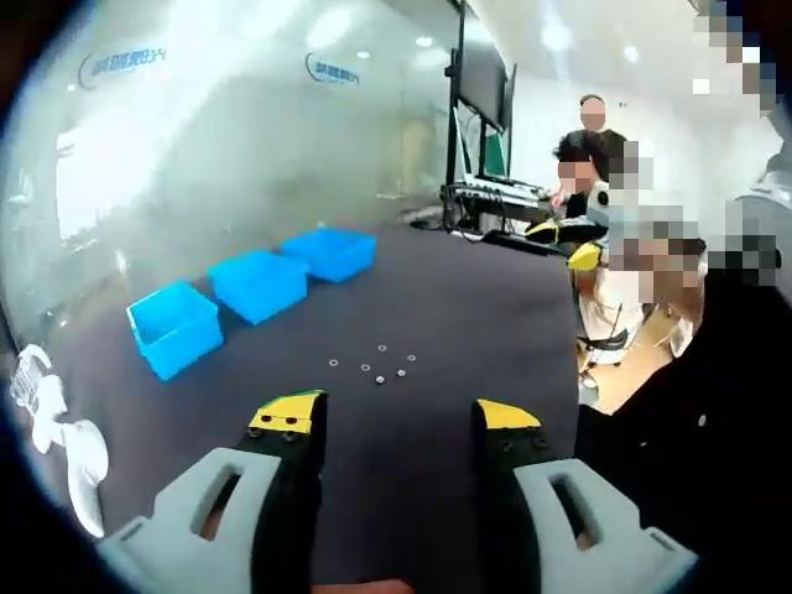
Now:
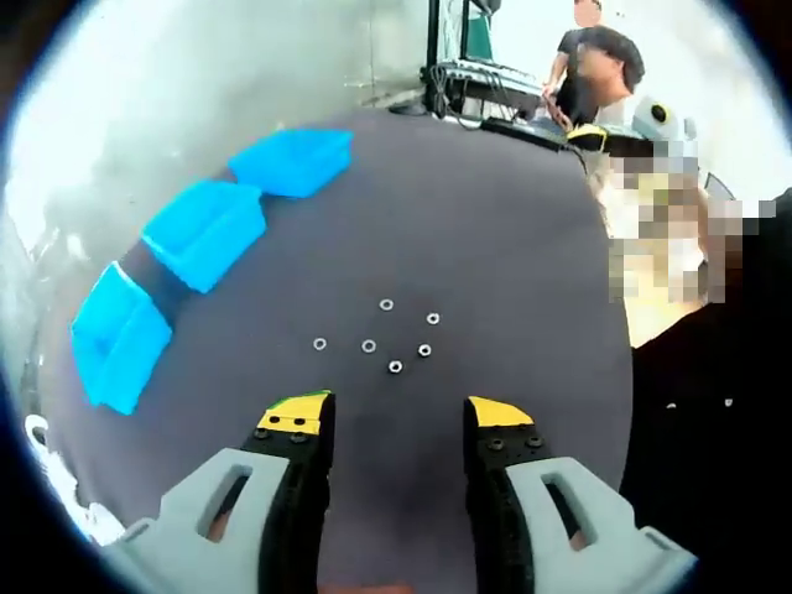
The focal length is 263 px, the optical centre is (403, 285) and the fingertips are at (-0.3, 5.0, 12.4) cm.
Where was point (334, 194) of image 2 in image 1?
[358, 282]
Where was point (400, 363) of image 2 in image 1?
[382, 377]
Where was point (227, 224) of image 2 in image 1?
[281, 282]
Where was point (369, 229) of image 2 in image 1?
[379, 306]
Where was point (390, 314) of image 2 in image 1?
[383, 353]
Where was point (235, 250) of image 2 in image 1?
[282, 303]
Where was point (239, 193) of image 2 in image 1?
[289, 263]
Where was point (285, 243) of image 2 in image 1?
[318, 307]
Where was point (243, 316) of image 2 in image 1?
[282, 343]
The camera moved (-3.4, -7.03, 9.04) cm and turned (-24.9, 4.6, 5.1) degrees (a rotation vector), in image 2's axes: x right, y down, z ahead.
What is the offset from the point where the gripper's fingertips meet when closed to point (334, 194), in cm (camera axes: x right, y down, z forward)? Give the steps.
Match in image 1: (358, 282)
Lens distortion: too large to triangulate
Estimated depth ≈ 30.6 cm
Right of the camera ≈ -8.6 cm
Down from the camera ≈ -11.3 cm
Offset = (right, down, depth) - fingertips = (-8.6, -11.3, 30.6) - (-0.3, 5.0, 12.4) = (-8.3, -16.3, 18.2) cm
Would the fingertips close on that exact spot? no
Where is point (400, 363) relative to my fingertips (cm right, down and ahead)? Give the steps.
Match in image 1: (382, 377)
Lens distortion: small
Without the rotation = (382, 377) rotated by (24.9, -4.6, -5.1) degrees = (365, 262)
Shift in y = 262 - 363 = -101 px
Pixels from centre = 262 - 285 = -23 px
Depth = (focal length · move down - pixels from centre · move ahead) / shift = (263 · (-7.03) - (-23) · 9.04) / (-101) = (-1848.89 - (-207.92)) / (-101) = -1640.97 / (-101) = 16.2 cm
Right of the camera = (x - centre x) · depth / focal length = (400 - 403) · 16.2 / 263 = -0.2 cm
Down from the camera = (y - centre y) · depth / focal length = (363 - 285) · 16.2 / 263 = 4.8 cm
Offset = (right, down, depth) - fingertips = (-0.2, 4.8, 16.2) - (-0.3, 5.0, 12.4) = (0.1, -0.2, 3.8) cm
Would the fingertips close on that exact spot? no
